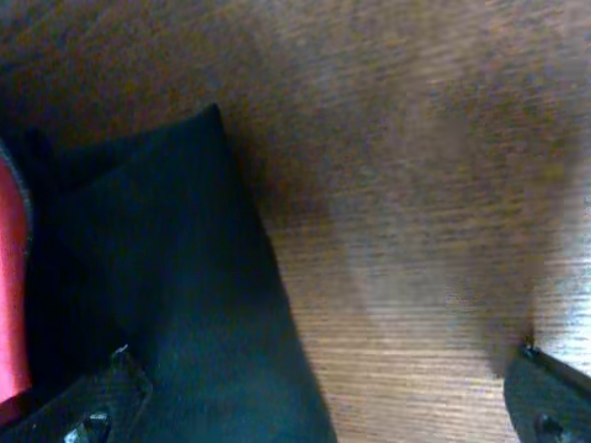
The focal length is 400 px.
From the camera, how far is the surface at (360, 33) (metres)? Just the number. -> 0.077
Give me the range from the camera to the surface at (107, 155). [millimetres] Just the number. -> 112
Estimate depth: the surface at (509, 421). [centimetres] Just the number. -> 10.1
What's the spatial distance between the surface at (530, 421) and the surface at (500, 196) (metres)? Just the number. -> 0.050
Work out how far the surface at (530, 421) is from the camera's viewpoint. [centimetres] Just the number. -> 8.3
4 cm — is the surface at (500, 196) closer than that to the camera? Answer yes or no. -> No
